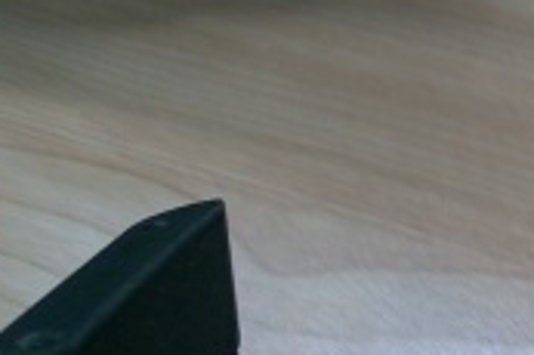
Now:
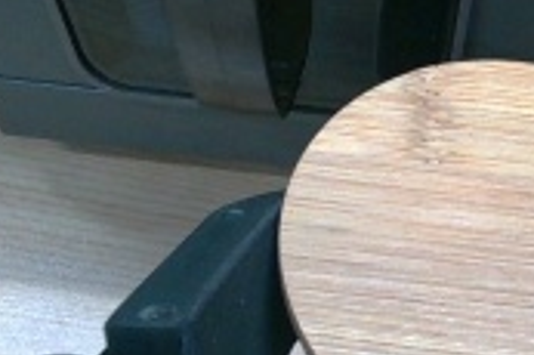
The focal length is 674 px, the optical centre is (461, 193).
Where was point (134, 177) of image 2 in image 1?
out of view
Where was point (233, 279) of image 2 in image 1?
on the gripper
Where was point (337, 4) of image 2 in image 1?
out of view
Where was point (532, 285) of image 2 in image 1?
out of view
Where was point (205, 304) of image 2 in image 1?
on the gripper
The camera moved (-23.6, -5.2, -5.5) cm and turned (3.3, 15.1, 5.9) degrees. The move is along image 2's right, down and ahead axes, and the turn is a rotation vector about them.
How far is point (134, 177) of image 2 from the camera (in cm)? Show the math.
In image 1: out of view, so can't triangulate
Estimated depth ~ 19.0 cm
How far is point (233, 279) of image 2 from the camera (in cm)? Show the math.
In image 1: it moves with the camera, so can't triangulate
Estimated depth ~ 7.2 cm
